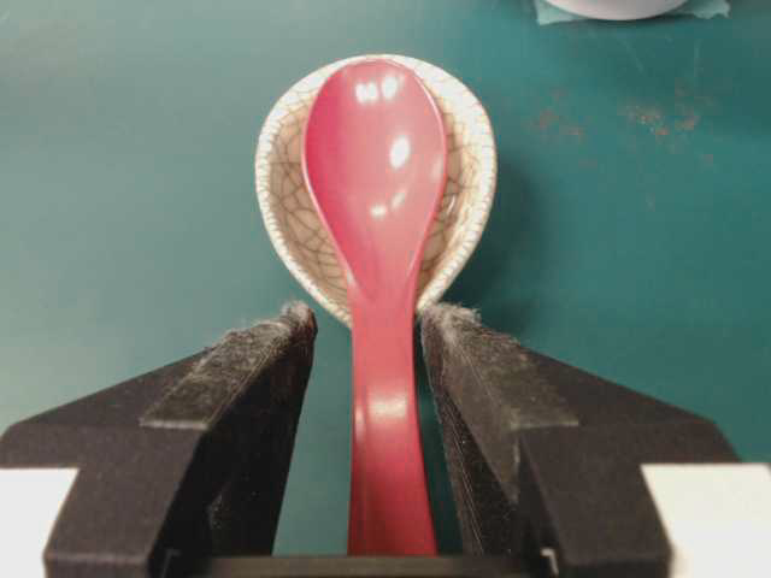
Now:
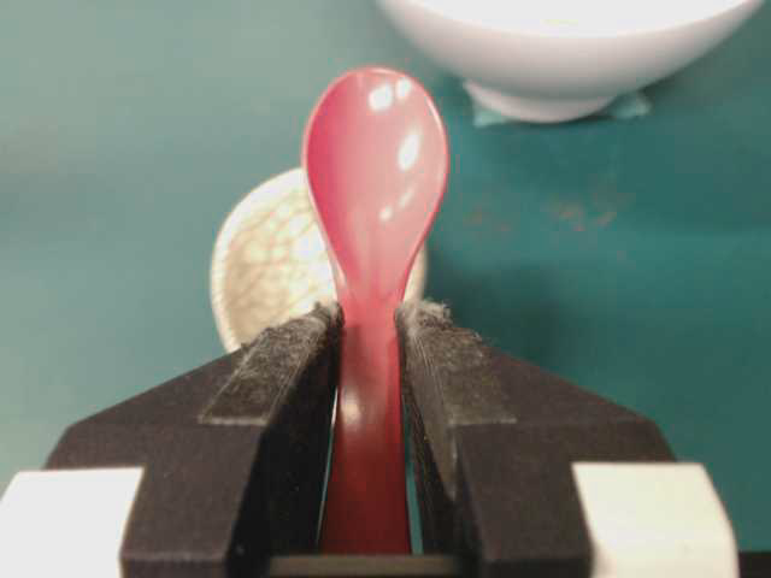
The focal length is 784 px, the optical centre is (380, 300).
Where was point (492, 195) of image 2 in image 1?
[560, 99]
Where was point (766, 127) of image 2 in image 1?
out of view
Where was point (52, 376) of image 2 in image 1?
[77, 290]
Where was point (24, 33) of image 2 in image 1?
out of view
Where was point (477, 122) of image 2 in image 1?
[541, 19]
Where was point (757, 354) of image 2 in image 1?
out of view
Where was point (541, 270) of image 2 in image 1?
[619, 179]
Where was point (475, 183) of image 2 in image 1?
[541, 86]
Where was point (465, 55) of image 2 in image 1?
out of view
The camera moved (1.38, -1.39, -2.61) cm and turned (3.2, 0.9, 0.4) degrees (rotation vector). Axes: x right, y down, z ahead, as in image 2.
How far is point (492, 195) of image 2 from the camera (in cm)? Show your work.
Match in image 1: (560, 99)
Lens distortion: small
Corrected for the turn = (560, 99) rotated by (-3.2, -0.9, -0.4) degrees = (544, 144)
Shift in x = 544 - 492 = 52 px
Pixels from centre = 544 - 380 = 164 px
Depth = (focal length * move right - pixels from centre * move ahead) / shift = (784 * 1.38 - 164 * (-2.61)) / 52 = (1081.92 - (-428.04)) / 52 = 1509.96 / 52 = 29.0 cm
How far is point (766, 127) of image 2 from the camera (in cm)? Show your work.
Match in image 1: out of view, so can't triangulate
Estimated depth ≈ 30.5 cm
